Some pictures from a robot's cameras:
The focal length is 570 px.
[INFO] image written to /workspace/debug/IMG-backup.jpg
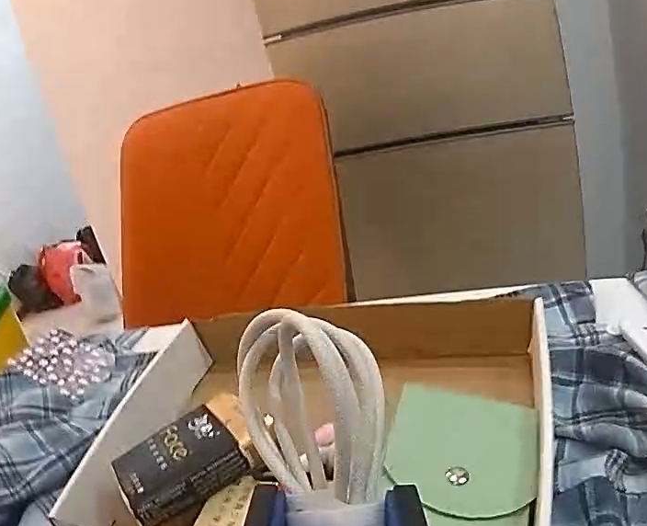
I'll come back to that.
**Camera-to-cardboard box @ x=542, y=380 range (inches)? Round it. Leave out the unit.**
10

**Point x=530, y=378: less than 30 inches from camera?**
Yes.

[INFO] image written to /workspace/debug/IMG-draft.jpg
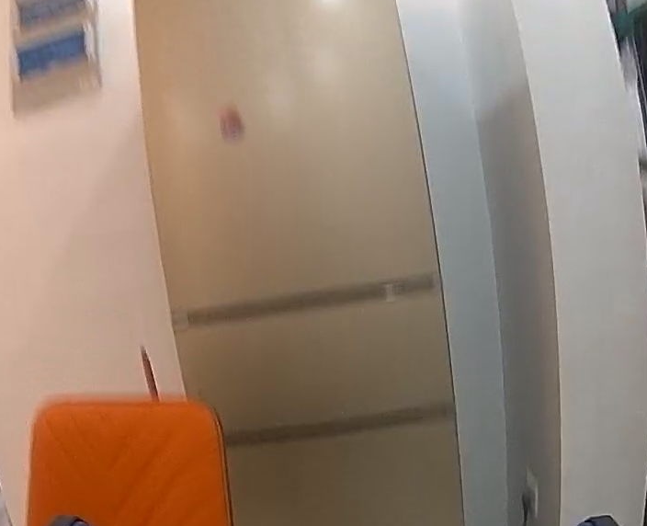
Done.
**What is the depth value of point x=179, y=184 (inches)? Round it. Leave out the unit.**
42

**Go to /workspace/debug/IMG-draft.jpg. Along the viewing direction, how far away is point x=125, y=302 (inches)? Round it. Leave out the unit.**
63

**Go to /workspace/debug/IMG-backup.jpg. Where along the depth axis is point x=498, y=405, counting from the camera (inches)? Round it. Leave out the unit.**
10

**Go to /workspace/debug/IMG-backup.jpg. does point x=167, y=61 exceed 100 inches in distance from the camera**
No.

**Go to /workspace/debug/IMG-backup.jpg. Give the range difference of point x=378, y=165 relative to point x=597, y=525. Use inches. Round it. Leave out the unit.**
34

